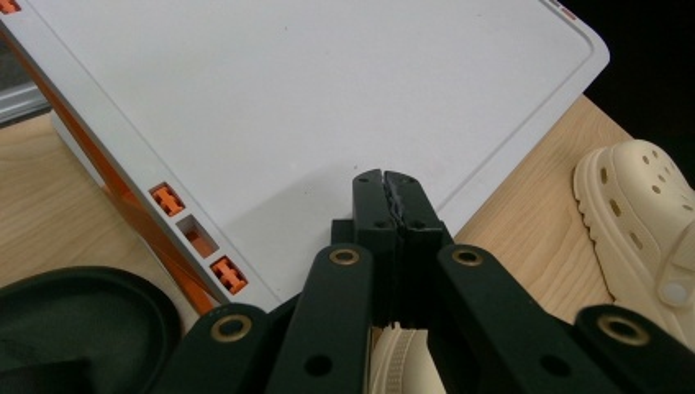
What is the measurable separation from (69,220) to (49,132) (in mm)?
79

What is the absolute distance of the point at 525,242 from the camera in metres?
0.343

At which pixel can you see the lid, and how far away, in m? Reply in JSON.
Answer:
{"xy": [312, 99], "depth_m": 0.129}

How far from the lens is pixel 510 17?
0.191 m

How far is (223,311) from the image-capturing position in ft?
0.203

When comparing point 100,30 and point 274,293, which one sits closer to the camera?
point 274,293

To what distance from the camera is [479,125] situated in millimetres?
145

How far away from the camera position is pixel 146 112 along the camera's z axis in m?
0.107

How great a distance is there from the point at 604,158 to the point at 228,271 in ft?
1.382

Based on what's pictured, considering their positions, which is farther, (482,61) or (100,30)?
(482,61)

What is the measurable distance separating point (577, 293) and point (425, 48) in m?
0.296

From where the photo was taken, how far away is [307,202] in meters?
0.110

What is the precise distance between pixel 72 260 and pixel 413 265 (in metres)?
0.252

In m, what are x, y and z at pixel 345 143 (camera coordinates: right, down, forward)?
(0.000, -0.018, 0.124)

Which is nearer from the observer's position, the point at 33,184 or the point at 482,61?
the point at 482,61

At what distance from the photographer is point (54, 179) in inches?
10.08

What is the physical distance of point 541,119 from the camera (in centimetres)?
15.7

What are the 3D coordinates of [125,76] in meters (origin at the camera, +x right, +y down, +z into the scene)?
(-0.069, -0.038, 0.111)
